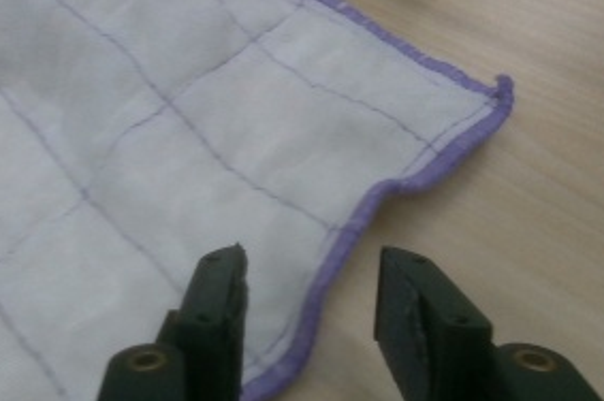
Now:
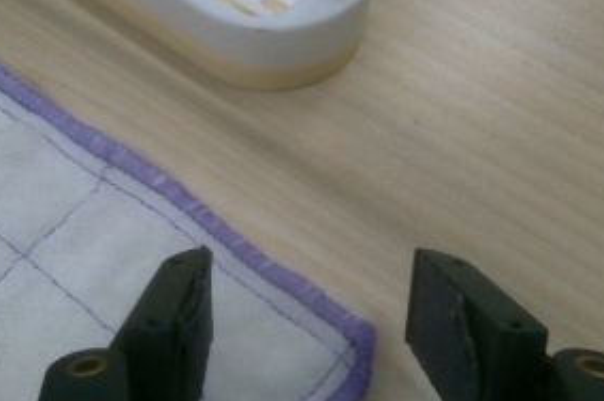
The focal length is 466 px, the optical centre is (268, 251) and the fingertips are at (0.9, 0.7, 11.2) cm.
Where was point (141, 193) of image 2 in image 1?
[330, 13]
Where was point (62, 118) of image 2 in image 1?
out of view
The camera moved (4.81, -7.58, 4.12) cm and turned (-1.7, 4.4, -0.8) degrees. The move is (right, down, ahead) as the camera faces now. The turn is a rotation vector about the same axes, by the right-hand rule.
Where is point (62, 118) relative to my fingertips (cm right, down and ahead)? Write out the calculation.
In image 1: out of view, so can't triangulate
Estimated depth ≈ 14.9 cm
Right of the camera = (x − centre x) × depth / focal length = (62 − 268) × 14.9 / 466 = -6.6 cm
Down from the camera = (y − centre y) × depth / focal length = (118 − 251) × 14.9 / 466 = -4.3 cm
From the fingertips = (right, down, depth) − fingertips = (-6.6, -4.3, 14.9) − (0.9, 0.7, 11.2) = (-7.5, -5.0, 3.7) cm
Between the fingers? no
